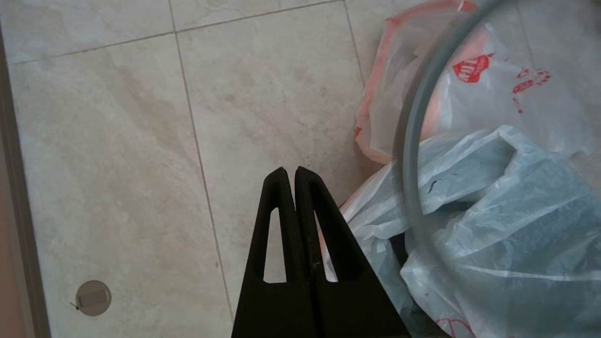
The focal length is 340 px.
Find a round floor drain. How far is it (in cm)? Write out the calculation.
Location: (94, 295)
Endpoints: (93, 280), (93, 316)
Size in pixels = 316 − 280 = 36 px
Physical size ≈ 6.1 cm
Depth = focal length × physical size ÷ size in pixels = 340 × 6.1 ÷ 36 = 57.6 cm
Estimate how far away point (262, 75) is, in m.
0.610
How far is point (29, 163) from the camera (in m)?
0.613
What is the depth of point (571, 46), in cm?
57.3
